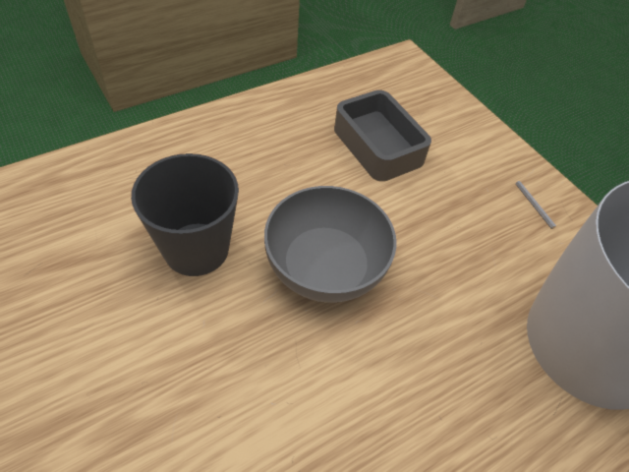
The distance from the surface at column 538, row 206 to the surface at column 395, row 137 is 165 millimeters.
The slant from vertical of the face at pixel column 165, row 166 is 10 deg.
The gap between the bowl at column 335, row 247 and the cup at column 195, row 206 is 26 millimeters.
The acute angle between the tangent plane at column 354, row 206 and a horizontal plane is 75 deg.
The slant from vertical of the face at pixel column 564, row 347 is 4 deg.
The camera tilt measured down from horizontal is 53 deg.
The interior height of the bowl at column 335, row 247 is 38 millimeters.
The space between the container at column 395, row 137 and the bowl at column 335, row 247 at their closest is 65 millimeters.
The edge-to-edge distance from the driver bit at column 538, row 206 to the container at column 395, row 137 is 97 millimeters.
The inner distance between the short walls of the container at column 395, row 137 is 84 millimeters.
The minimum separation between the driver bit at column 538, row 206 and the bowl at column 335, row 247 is 176 millimeters.
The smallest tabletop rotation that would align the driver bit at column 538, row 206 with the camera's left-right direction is 68 deg.
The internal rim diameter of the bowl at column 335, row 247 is 106 millimeters.
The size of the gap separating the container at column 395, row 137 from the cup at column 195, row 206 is 158 millimeters.
